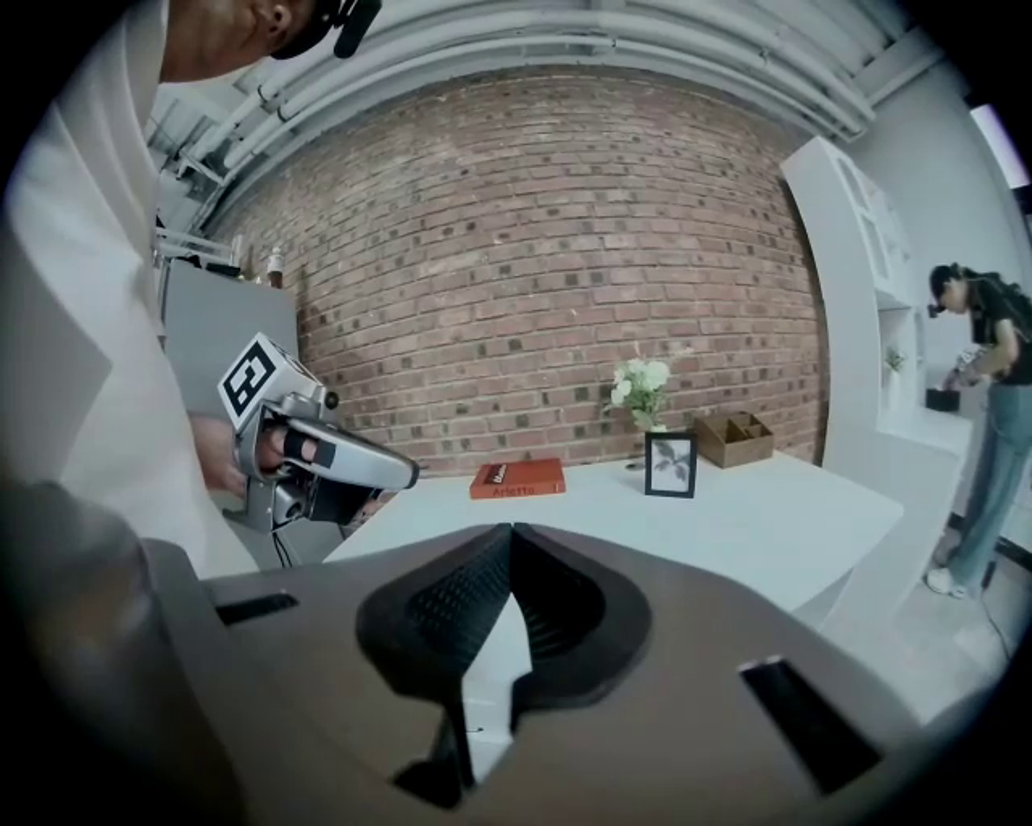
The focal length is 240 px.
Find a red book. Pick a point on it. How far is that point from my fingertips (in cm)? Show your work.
Where the fingertips would meet: at (501, 524), depth ~ 10.7 cm
Red book: at (518, 476), depth ~ 66.2 cm
Ahead = object depth - fingertip depth = 66.2 - 10.7 = 55.5 cm
Right of the fingertips ~ 1.1 cm
Down from the fingertips ~ 13.3 cm
Straight-line distance = sqrt(ahead**2 + right**2 + down**2) = sqrt(55.5**2 + 1.1**2 + 13.3**2) = 57.1 cm
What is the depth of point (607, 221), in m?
0.642
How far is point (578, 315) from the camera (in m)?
0.698
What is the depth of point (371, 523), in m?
0.537
